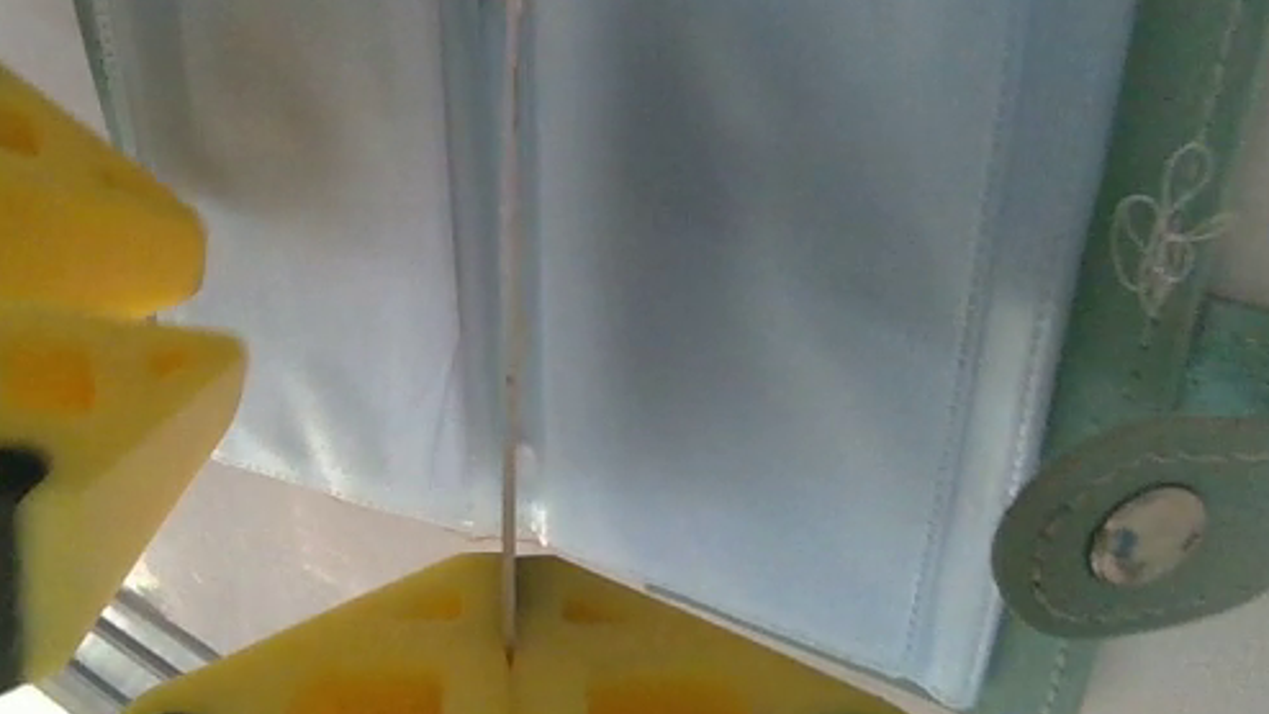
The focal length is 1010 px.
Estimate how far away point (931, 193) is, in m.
0.109
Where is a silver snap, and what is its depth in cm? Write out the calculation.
Pixel: (1149, 538)
Edges: (1090, 565), (1202, 509)
Apparent size = √((1202 − 1090)² + (565 − 509)²) = 125 px
Actual size ≈ 1.2 cm
Distance = focal length × actual size / apparent size = 1010 × 1.2 / 125 = 9.7 cm
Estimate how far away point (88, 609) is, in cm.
10.6
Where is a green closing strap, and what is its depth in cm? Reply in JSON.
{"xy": [1244, 443], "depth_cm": 9.9}
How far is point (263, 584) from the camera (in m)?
0.220
